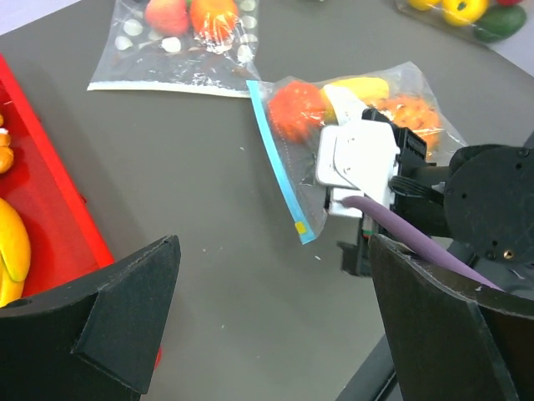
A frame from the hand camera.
Operator: To guard the round orange fruit located at x=296, y=108 against a sideways collision with the orange pineapple located at x=413, y=113, on which side of the round orange fruit located at x=296, y=108 should a bumper go, right or left?
Robot: right
Operator: Suppose the robot spins its wrist half a turn around the camera's viewing axis. Would the round orange fruit located at x=296, y=108 then appear left or right of the orange pineapple located at x=413, y=113?
Robot: right
